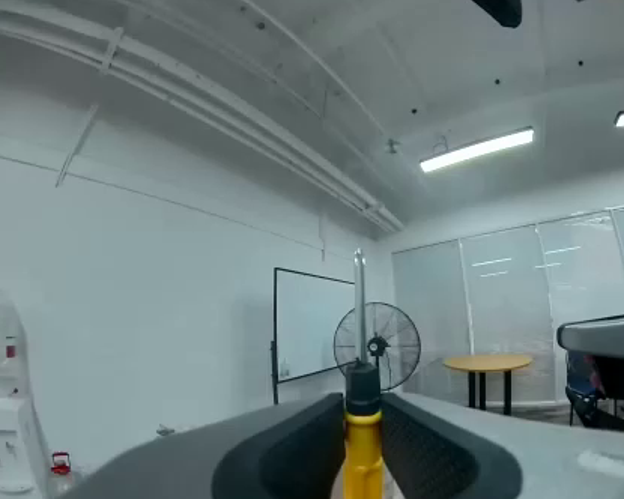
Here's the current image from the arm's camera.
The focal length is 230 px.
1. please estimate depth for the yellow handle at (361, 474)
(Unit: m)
~0.08 m
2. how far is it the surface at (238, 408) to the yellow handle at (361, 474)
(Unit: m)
~1.86 m
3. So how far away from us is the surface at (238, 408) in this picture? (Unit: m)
~1.47 m
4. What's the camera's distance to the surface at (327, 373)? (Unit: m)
~2.14 m
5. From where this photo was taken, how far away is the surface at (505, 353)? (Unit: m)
~1.84 m
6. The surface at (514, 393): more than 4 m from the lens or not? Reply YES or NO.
NO
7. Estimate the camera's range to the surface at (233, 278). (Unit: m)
~1.79 m
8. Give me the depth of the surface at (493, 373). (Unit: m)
~1.83 m
